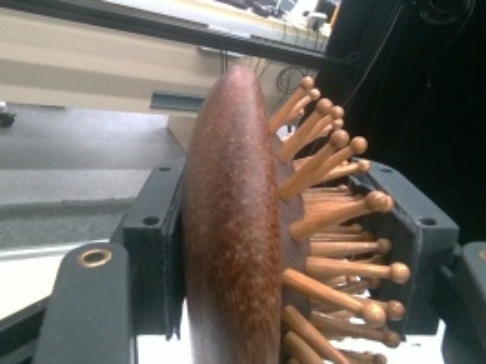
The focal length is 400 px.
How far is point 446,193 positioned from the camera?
1282 mm

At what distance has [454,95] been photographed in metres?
1.255

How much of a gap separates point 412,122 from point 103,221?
112.6 cm

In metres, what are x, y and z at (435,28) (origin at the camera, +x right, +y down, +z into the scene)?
(0.616, -0.493, 1.256)

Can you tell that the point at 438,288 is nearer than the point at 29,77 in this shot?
Yes

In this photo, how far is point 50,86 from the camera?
1198mm

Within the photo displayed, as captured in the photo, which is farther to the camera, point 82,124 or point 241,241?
point 82,124

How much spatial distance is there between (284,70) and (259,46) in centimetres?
49.8

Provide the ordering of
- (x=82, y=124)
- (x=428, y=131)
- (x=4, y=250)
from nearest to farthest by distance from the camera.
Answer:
(x=4, y=250) < (x=428, y=131) < (x=82, y=124)

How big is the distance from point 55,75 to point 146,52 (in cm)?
29.1

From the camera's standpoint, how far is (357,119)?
1353mm

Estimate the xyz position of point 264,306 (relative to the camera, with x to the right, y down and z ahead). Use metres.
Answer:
(0.004, 0.022, 0.070)

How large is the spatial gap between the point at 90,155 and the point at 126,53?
566 millimetres

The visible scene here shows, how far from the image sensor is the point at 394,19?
3.927ft

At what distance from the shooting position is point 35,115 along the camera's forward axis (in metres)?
1.754

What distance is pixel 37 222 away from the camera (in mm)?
1228

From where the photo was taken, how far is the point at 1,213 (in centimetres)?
121.1

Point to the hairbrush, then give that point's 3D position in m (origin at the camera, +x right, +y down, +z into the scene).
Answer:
(246, 250), at (0.001, 0.012, 0.071)
